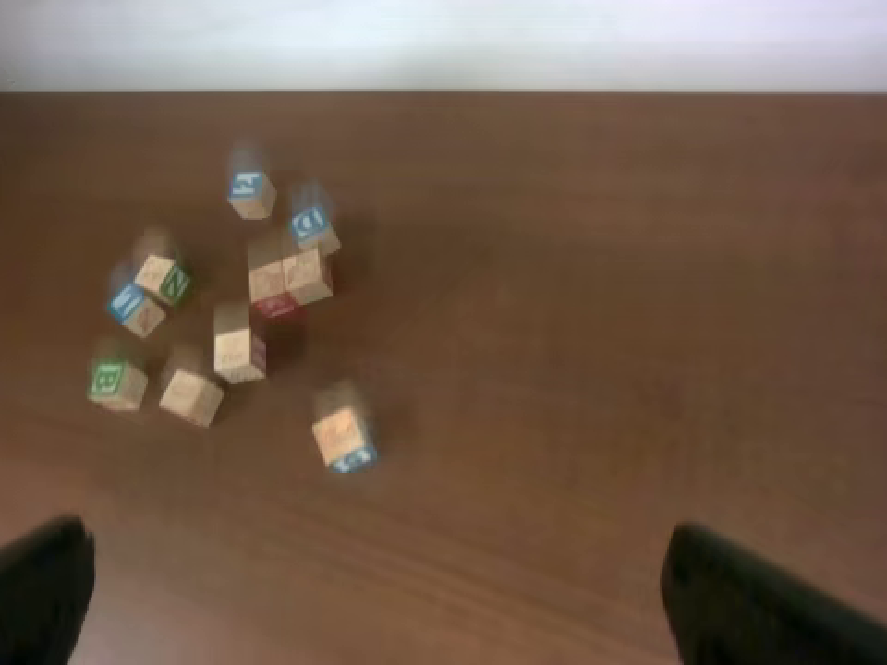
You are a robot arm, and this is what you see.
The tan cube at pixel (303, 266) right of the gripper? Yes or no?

no

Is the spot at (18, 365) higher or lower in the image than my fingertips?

higher

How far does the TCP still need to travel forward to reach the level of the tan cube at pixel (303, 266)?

0.374 metres

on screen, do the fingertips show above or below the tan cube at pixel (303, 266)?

below

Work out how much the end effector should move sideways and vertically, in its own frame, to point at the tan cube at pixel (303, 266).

left by 0.058 metres / down by 0.078 metres

